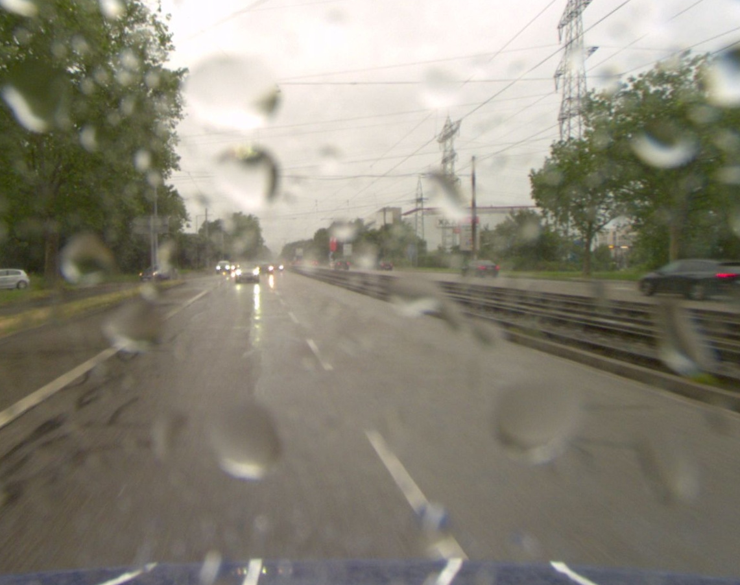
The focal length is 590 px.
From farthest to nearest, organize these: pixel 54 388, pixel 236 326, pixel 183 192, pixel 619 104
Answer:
pixel 183 192 → pixel 619 104 → pixel 236 326 → pixel 54 388

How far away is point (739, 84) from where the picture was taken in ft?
134

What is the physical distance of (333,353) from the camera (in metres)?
10.4

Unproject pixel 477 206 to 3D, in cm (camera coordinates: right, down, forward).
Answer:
(1001, -875, 6250)

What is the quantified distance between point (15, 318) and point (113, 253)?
4743 cm

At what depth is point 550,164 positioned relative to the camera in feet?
150

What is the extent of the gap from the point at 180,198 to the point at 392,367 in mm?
56783

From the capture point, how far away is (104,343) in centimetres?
1144

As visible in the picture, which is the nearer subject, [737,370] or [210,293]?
[737,370]

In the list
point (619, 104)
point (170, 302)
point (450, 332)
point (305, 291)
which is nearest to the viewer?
point (450, 332)

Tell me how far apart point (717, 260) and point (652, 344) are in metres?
53.9

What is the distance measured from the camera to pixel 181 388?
7.49m

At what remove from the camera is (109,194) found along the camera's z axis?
24.7m

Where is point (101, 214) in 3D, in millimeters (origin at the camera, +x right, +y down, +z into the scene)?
(-12819, -3656, 25909)

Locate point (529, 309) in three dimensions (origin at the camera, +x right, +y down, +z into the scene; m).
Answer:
(4.62, 0.49, 19.62)

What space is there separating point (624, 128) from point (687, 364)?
30.3 m

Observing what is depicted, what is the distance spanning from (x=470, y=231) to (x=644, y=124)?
35405 mm

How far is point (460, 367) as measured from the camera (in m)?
9.27

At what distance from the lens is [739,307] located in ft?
69.4

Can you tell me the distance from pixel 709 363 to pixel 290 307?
12.4 meters

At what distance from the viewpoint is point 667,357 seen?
11141 mm

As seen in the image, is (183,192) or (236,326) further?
(183,192)
